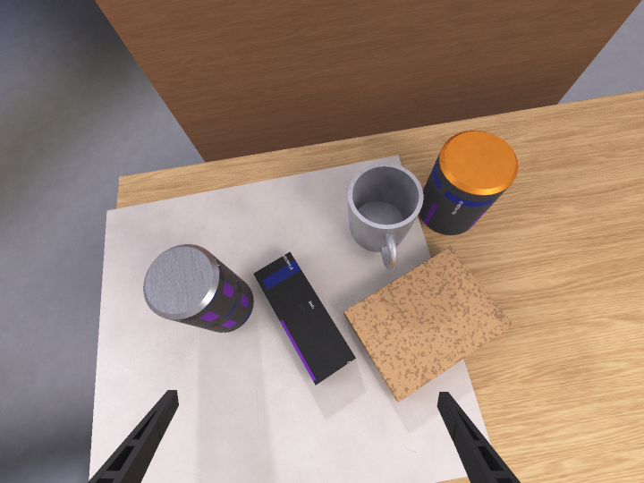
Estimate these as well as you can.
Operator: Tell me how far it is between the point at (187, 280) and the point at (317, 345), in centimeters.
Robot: 15.0
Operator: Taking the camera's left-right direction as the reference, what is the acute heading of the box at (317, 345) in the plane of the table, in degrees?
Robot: 58
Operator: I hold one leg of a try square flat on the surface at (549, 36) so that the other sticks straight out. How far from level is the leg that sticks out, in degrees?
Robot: 0
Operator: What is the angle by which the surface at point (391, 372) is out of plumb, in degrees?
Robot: 90
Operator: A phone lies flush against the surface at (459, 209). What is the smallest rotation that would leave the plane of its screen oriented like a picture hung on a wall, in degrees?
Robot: 0
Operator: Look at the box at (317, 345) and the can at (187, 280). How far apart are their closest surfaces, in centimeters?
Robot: 1.3
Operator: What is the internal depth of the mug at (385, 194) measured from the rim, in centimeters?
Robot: 7.4
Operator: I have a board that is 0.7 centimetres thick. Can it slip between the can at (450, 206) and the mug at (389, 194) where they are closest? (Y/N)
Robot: Y
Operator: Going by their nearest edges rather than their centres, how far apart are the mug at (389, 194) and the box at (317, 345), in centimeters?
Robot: 7.5
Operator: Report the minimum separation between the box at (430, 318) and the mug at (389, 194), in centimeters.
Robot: 1.4
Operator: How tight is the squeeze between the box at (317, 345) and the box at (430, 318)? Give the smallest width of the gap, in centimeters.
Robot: 1.4
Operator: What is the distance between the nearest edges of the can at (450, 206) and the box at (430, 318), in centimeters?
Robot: 2.0
